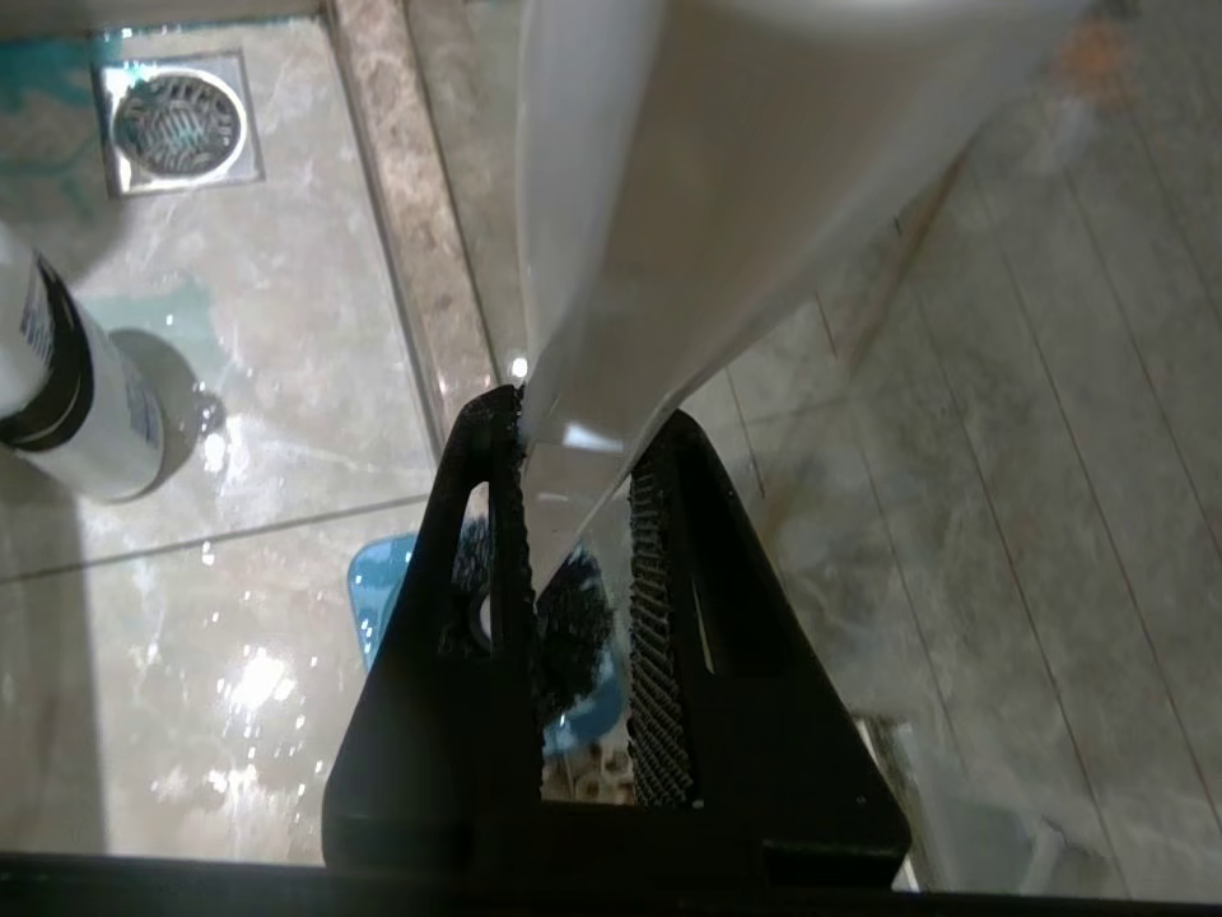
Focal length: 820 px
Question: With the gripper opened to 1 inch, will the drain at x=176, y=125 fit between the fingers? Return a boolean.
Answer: false

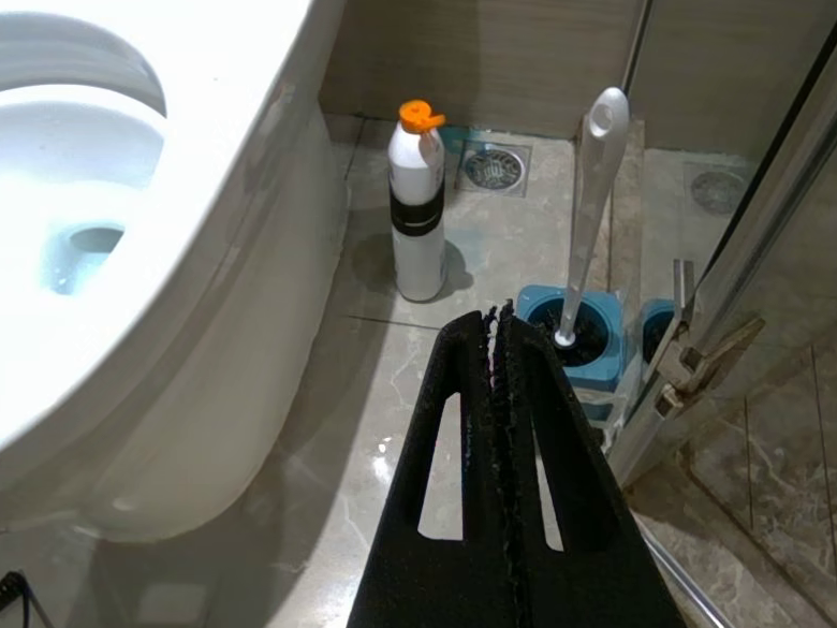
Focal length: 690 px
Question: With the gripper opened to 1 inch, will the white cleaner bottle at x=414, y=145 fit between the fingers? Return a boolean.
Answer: false

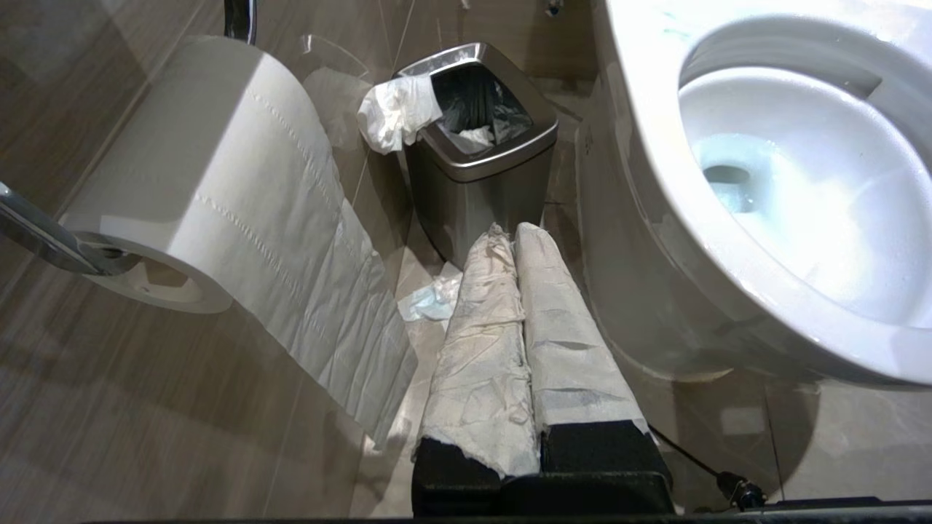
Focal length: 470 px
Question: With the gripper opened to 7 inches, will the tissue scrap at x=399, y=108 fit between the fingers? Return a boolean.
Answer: true

